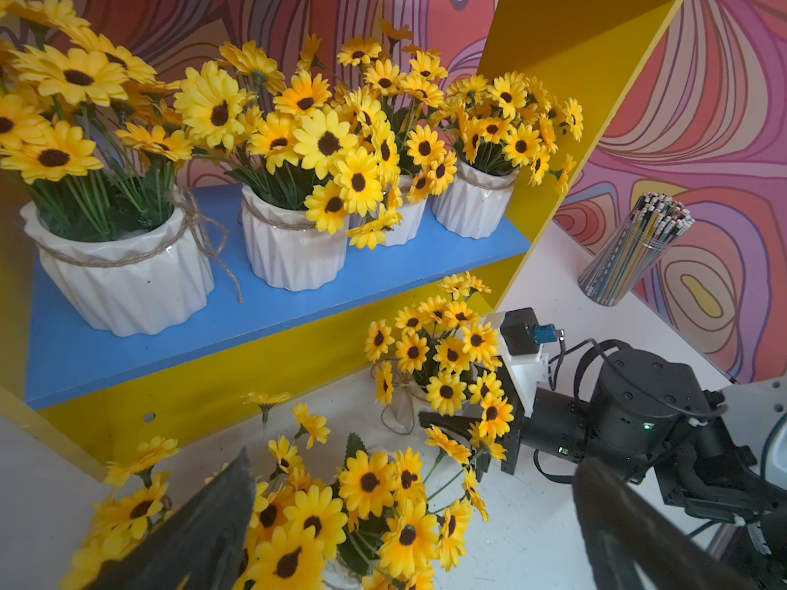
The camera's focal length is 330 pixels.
Question: Which direction and how far sideways to align the fingertips with the blue board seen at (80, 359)? Round it.
Answer: About 23 cm to the left.

Question: tool tip to the sunflower pot seen at (297, 256), distance please
Round it.
Answer: I estimate 22 cm.

Question: How far forward must the end effector still travel before its fingertips draw level with the blue board? Round it.
Answer: 12 cm along the approach axis.

